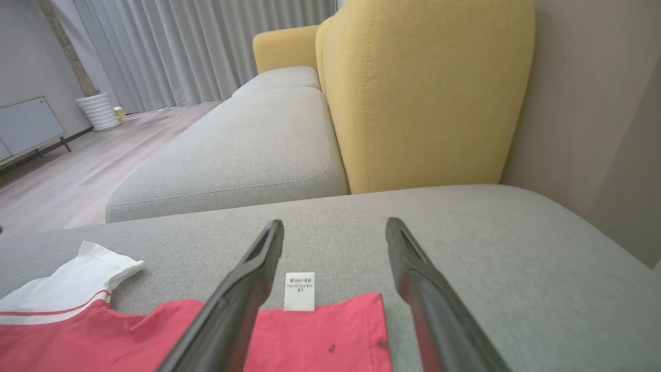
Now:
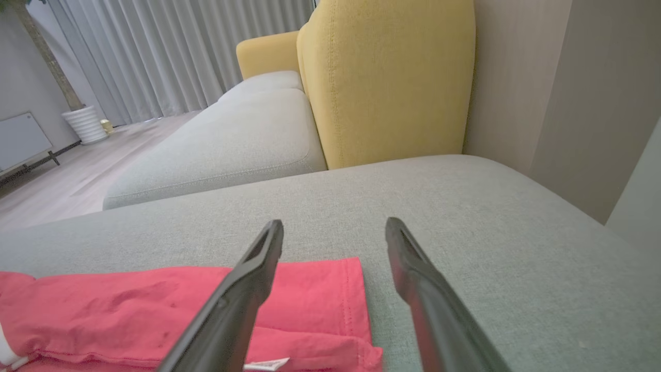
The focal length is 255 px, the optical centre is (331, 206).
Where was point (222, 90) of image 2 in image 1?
[236, 82]
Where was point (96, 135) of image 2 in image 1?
[109, 122]
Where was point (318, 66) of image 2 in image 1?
[349, 76]
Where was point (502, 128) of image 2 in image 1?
[556, 159]
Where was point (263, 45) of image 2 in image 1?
[280, 38]
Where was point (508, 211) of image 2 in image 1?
[585, 282]
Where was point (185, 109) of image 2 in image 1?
[198, 100]
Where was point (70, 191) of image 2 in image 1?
[79, 181]
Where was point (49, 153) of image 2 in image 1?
[61, 138]
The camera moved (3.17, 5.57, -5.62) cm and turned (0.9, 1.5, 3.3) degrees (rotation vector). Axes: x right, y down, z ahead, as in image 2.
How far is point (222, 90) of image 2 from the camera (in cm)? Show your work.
Match in image 1: (236, 82)
Lens distortion: small
Corrected for the turn = (236, 82) rotated by (-0.9, -1.5, -3.3) degrees = (222, 92)
Disparity in y = 92 - 90 = 2 px, too small to triangulate
Depth ~ 337.0 cm
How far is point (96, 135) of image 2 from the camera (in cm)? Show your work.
Match in image 1: (109, 122)
Lens distortion: too large to triangulate
Depth ~ 279.7 cm
